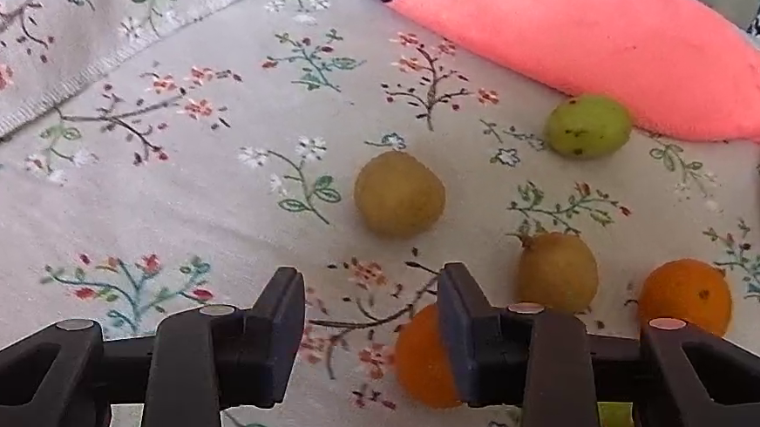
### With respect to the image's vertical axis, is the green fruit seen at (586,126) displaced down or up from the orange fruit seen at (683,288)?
up

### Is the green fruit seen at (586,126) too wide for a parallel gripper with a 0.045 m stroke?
No.

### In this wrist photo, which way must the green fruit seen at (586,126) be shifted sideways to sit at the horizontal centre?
left

